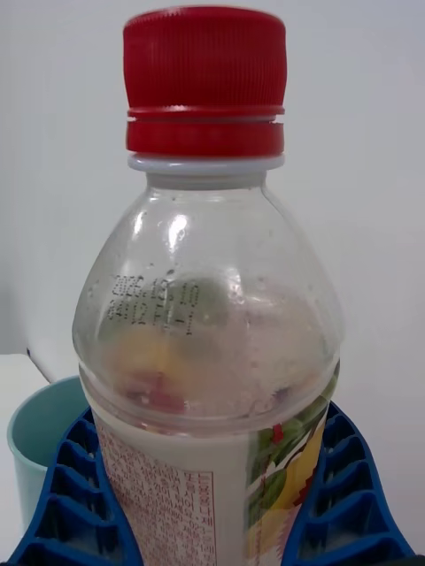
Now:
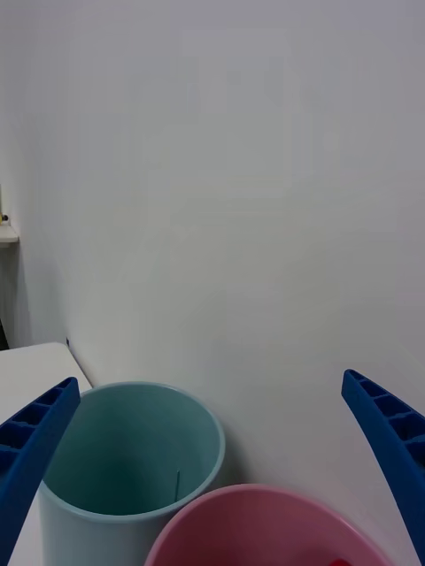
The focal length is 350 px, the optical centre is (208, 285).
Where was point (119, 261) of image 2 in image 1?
[76, 267]
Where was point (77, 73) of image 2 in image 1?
[24, 93]
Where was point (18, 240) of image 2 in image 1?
out of view
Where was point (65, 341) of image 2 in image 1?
[26, 352]
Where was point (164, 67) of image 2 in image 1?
[105, 94]
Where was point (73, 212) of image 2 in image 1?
[28, 224]
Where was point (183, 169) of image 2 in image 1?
[128, 182]
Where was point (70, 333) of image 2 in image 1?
[31, 342]
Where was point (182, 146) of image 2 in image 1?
[126, 162]
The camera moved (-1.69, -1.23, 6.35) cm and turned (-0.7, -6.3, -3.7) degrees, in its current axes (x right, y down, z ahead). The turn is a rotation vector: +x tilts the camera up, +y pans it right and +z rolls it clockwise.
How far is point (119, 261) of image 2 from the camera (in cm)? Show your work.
In image 1: (76, 267)
Lens distortion: small
Without the rotation = (76, 267) rotated by (0.7, 6.3, 3.7) degrees = (120, 256)
Parallax in y = 256 − 261 = -5 px, too small to triangulate
Depth ≈ 56.8 cm
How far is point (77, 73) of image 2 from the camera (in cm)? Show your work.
In image 1: (24, 93)
Lens distortion: too large to triangulate
Depth ≈ 64.7 cm
